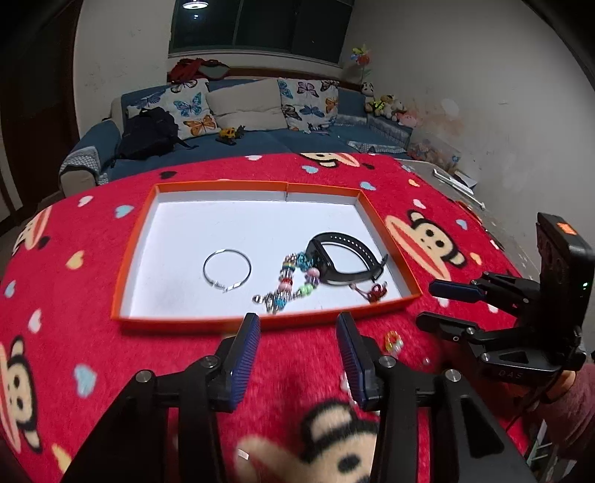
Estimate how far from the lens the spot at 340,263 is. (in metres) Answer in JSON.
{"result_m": 0.265}

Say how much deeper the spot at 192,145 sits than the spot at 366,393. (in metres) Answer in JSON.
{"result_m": 1.074}

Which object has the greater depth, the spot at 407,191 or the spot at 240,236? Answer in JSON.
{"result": "spot at 407,191"}

